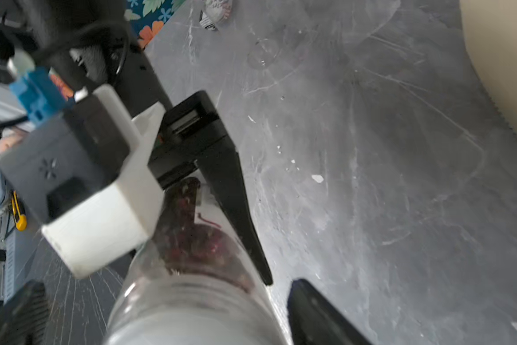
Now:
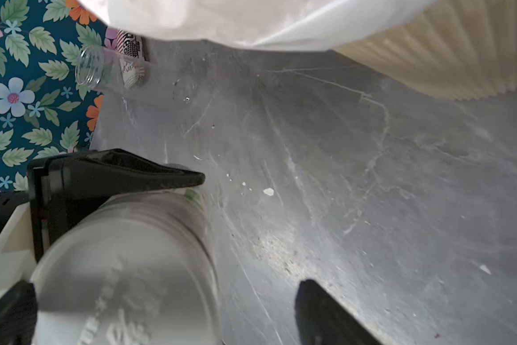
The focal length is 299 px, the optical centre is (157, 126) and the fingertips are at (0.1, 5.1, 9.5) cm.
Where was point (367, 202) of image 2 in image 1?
[421, 227]
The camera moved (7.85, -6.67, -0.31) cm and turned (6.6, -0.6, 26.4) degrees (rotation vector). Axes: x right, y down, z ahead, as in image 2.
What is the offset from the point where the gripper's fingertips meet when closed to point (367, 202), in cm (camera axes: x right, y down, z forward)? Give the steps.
Same point in image 1: (421, 227)
Lens distortion: small
Without the rotation = (421, 227) rotated by (-6.6, 0.6, -26.4) degrees = (458, 131)
Parallax in x = 458 - 367 = 91 px
Pixels from centre = 458 - 157 = 301 px
Depth = (focal length * move right - pixels from centre * move ahead) / parallax = (299 * 7.85 - 301 * (-0.31)) / 91 = (2347.15 - (-93.31)) / 91 = 2440.46 / 91 = 26.8 cm
Right of the camera ~ 18.9 cm
Down from the camera ~ 6.4 cm
Offset = (right, down, depth) - fingertips = (18.9, 6.4, 26.8) - (0.1, 5.1, 9.5) = (18.8, 1.3, 17.3) cm
Between the fingers? no
